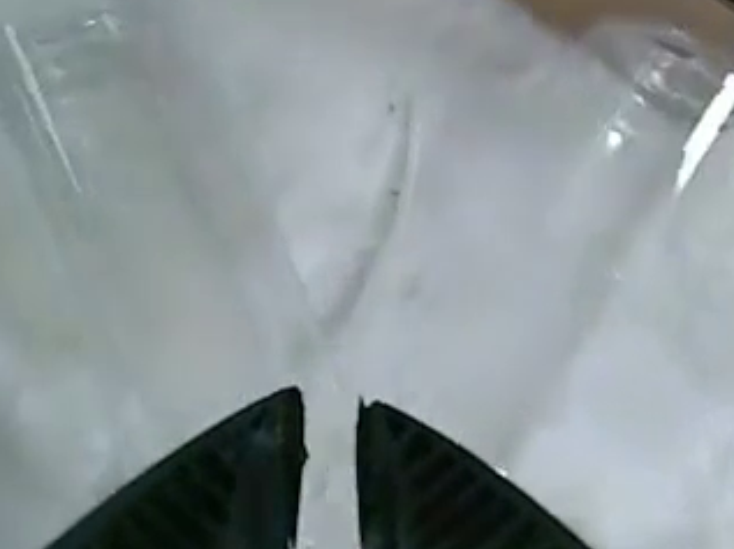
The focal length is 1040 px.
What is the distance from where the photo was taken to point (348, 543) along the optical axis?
8.41 inches

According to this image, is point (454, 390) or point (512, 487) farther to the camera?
point (454, 390)

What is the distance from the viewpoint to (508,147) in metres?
0.217

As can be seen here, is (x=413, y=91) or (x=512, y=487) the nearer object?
(x=512, y=487)

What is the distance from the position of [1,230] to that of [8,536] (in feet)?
0.205

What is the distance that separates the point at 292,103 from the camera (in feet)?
0.719

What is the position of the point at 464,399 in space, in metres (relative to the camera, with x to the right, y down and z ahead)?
(0.020, 0.026, 0.216)

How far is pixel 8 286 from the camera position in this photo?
8.52 inches

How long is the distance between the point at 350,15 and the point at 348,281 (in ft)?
0.184

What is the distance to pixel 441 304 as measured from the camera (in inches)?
8.54

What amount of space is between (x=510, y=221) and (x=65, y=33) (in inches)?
3.98

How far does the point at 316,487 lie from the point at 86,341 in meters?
0.056

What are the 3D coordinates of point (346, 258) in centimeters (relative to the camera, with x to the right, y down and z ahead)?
(-0.4, -0.3, 21.7)

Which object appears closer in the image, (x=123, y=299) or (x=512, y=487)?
(x=512, y=487)

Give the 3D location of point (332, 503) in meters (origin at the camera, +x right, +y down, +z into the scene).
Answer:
(-0.007, 0.047, 0.214)

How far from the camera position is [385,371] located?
21.6cm

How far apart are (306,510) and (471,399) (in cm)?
4.1

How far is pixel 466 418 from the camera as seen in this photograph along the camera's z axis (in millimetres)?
216

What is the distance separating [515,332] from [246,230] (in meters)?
0.060

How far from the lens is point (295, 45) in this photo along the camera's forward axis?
0.220m

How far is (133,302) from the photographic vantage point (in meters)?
0.216
